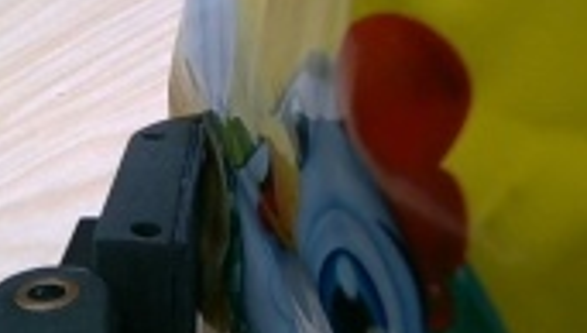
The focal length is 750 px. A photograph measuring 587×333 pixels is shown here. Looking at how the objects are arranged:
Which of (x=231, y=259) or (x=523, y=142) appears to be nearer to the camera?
(x=523, y=142)

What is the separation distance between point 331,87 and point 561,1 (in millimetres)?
22

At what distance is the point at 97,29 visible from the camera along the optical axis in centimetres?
28.3

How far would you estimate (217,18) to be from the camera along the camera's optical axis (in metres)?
0.10

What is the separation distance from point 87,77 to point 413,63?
22.1cm

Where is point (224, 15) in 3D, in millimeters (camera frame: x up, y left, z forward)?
(19, 9, 94)

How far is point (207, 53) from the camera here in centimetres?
10.1

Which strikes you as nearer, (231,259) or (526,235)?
(526,235)

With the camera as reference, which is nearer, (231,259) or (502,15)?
(502,15)

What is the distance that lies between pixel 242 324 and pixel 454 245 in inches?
1.57

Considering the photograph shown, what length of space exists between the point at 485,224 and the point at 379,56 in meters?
0.02

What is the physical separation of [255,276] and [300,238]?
0.01 m

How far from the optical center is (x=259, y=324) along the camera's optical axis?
0.288ft

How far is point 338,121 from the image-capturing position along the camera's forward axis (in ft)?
0.22

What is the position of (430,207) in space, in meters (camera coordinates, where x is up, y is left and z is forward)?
(-0.003, -0.011, 0.061)

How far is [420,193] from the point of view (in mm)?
61

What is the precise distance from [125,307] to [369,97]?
1.57 inches

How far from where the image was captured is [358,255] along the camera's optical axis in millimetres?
68

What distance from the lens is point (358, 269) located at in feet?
0.23

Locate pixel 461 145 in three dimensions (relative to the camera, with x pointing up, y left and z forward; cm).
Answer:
(0.2, -1.3, 5.8)

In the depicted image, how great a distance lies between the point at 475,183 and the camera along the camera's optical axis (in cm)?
5.7
